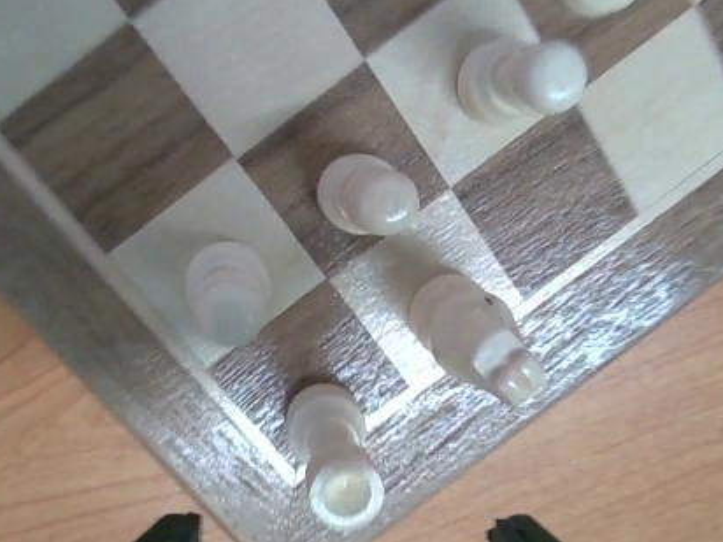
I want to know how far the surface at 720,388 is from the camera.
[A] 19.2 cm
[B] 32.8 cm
[A] 19.2 cm

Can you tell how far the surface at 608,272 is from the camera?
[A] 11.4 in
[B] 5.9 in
[B] 5.9 in

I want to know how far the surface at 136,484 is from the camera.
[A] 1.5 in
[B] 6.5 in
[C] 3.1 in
[B] 6.5 in

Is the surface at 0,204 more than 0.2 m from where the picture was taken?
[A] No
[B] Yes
[A] No

